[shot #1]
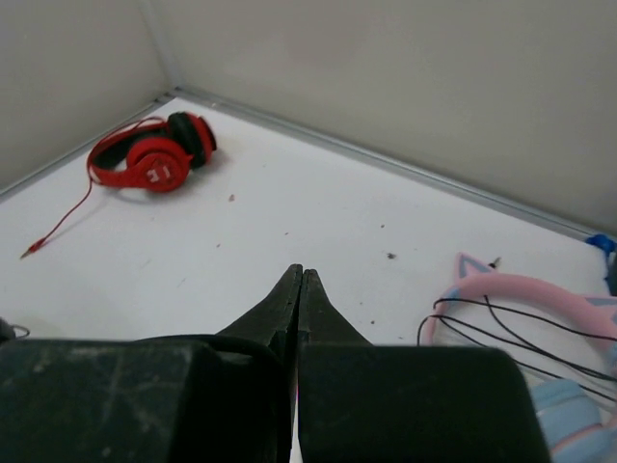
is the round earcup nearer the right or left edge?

left

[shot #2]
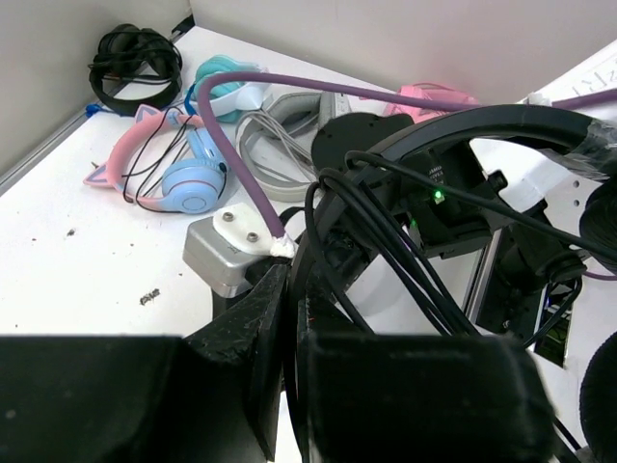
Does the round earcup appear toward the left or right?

left

